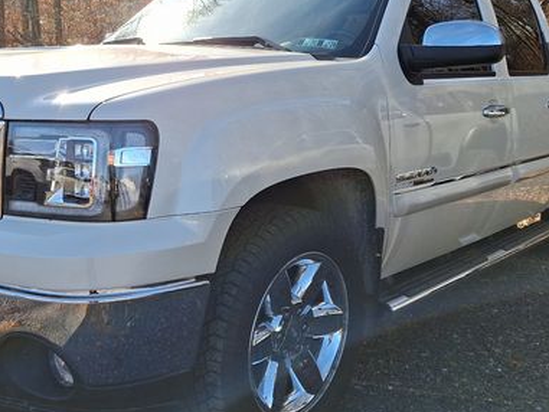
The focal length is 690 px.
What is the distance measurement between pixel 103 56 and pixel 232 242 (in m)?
0.93

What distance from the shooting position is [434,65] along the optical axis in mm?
2957

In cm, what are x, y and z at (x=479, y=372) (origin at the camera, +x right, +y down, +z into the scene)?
(96, 78, 335)

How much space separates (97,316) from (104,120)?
534mm

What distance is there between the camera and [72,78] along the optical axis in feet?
6.78

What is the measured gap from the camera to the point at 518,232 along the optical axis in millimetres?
4400

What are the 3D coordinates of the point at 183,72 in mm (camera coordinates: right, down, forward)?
(-302, -442, 2263)

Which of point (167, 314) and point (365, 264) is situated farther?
point (365, 264)

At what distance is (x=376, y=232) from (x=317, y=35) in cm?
91

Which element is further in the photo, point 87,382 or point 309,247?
point 309,247

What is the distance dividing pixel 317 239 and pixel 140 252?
79 cm

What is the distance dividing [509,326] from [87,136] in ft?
9.51

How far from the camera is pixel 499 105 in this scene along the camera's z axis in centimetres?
356

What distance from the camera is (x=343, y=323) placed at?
106 inches

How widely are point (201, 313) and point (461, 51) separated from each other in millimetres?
1647

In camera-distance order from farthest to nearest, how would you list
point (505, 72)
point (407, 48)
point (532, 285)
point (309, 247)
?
point (532, 285) → point (505, 72) → point (407, 48) → point (309, 247)

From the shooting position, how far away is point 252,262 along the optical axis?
2.19 meters

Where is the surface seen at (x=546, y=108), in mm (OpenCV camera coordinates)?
(1581, -569, 4124)

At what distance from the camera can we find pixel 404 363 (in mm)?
3375

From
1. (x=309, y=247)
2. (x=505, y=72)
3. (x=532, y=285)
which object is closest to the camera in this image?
(x=309, y=247)

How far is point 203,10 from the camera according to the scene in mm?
3521

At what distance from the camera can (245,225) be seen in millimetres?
2233
